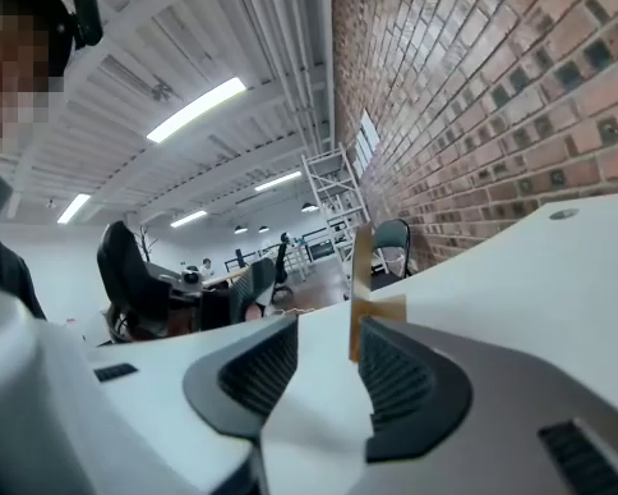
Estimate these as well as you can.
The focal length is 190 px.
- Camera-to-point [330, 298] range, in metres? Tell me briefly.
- 2.93 metres or so.
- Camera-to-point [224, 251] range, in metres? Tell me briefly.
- 5.07 metres or so.
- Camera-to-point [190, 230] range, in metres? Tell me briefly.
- 5.05 metres or so.
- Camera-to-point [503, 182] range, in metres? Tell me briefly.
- 0.37 metres or so.
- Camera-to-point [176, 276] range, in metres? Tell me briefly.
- 0.20 metres or so.
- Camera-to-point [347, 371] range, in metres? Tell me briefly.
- 0.18 metres or so.
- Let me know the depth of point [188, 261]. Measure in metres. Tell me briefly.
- Its depth is about 5.21 metres.
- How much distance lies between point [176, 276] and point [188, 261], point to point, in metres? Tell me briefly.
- About 6.02 metres apart.
